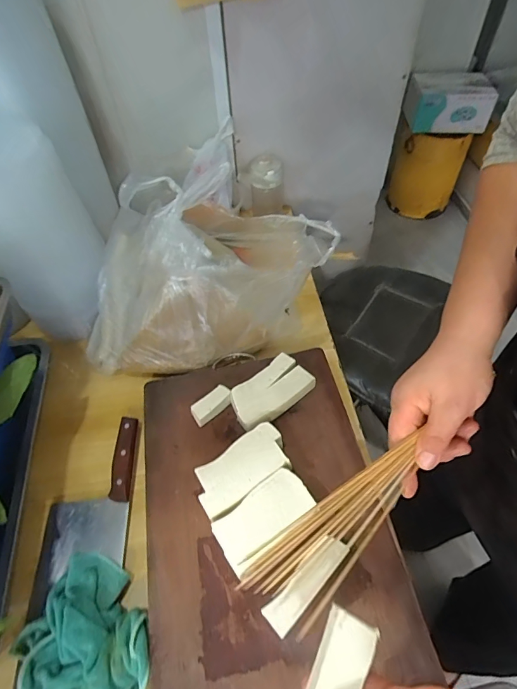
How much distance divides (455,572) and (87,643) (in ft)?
3.552

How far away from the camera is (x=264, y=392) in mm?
596

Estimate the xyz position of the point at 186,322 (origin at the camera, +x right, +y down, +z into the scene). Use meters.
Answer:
(-0.110, -0.033, 0.606)

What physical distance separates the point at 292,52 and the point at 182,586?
91.1 centimetres

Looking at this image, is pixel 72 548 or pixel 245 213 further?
pixel 245 213

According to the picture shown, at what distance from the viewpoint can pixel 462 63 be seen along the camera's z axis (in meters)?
1.834

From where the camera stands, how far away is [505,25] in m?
1.702

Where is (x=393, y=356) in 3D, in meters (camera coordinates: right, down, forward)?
(0.341, 0.030, 1.005)

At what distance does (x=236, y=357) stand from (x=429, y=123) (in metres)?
1.805

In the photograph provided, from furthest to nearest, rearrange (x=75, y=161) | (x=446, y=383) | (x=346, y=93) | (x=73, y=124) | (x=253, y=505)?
(x=346, y=93) → (x=75, y=161) → (x=73, y=124) → (x=253, y=505) → (x=446, y=383)

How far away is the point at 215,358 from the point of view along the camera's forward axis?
68.0cm

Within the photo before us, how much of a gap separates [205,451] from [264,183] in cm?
59.0

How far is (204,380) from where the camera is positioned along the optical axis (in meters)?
0.630

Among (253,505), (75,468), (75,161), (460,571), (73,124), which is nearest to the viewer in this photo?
(253,505)

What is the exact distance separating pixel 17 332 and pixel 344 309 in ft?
2.553

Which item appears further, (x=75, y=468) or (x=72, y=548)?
(x=75, y=468)

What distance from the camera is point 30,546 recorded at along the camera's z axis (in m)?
0.534

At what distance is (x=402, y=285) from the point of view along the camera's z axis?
3.745 feet

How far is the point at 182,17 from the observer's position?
0.635 meters

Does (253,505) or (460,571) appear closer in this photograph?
(253,505)

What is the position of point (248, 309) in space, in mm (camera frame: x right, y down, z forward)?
(-15, -51, 583)

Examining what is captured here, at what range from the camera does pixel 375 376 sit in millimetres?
959

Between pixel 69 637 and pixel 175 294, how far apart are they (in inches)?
16.96
